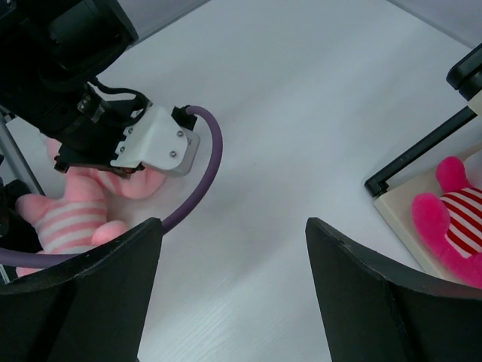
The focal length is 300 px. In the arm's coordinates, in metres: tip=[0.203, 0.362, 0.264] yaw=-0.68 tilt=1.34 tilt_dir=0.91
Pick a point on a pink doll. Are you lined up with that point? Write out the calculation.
Pink doll: pixel (447, 222)
Going straight down, the gripper lands at: (248, 288)
Offset right in the image ≈ 0.208 m
Offset up in the image ≈ 0.051 m
Image right, in the arm's axes = (cos(yaw), sin(yaw)) = (cos(-0.68), sin(-0.68)) = (0.778, -0.629)
Image up, in the arm's axes = (-sin(yaw), cos(yaw)) = (0.629, 0.778)
Move = offset right × image right + offset up × image up = 0.208 × (0.778, -0.629) + 0.051 × (0.629, 0.778) = (0.194, -0.091) m
Goal = tip + move = (0.203, 0.362) + (0.194, -0.091) = (0.397, 0.271) m
Distance to move = √(0.194² + (-0.091)²) = 0.214 m
Lined up (within 0.02 m)? 0.214 ≥ 0.02, so no
